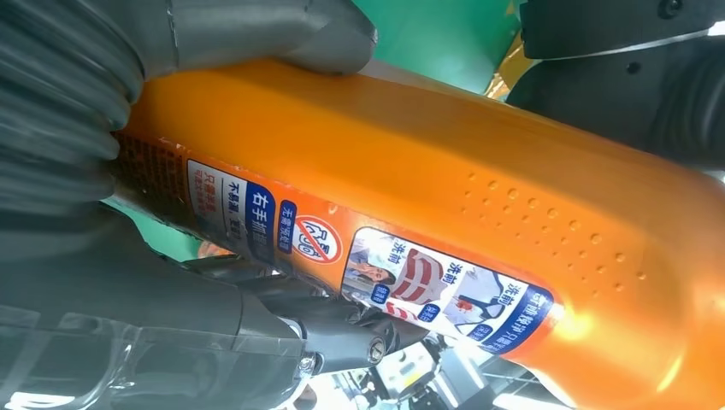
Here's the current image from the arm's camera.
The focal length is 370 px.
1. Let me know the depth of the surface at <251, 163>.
Around 0.095 metres.
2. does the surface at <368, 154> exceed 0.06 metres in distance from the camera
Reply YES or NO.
YES.
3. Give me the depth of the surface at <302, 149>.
Estimated at 0.092 metres.
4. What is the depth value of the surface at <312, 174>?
0.092 metres from the camera.
